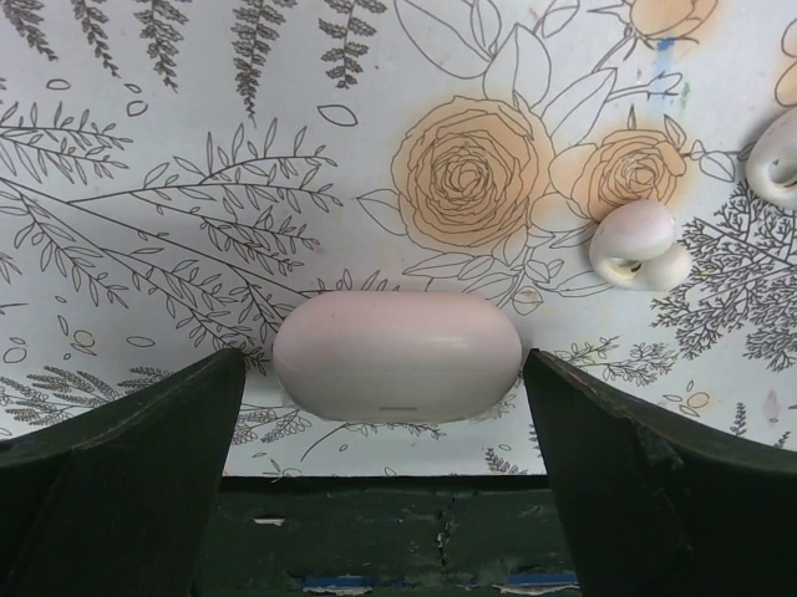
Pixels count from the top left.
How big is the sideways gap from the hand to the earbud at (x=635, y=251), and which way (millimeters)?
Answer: right 63
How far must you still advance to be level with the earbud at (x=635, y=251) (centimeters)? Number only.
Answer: 0.6
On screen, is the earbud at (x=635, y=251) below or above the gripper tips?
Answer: above
